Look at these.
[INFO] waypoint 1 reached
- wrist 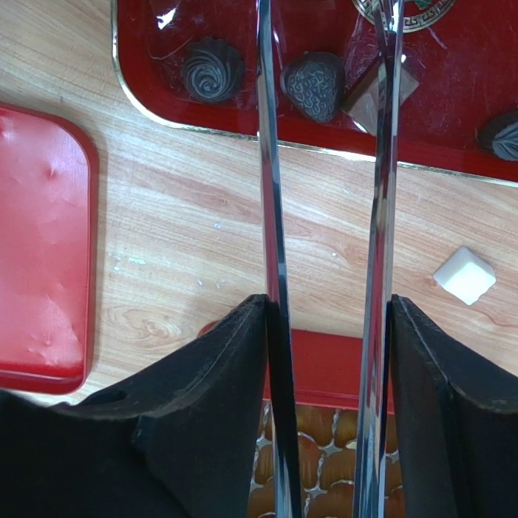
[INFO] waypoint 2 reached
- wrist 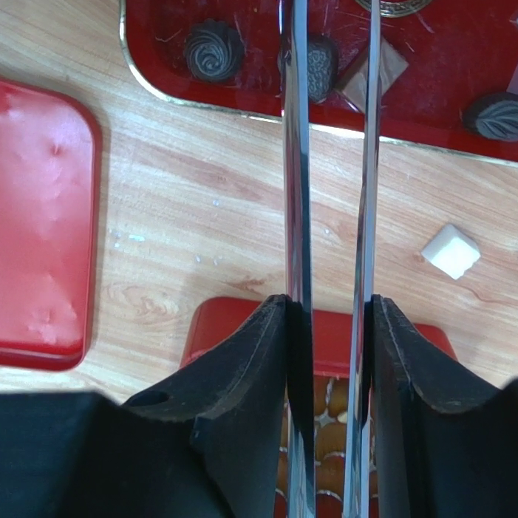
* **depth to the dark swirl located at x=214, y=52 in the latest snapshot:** 22.4 centimeters
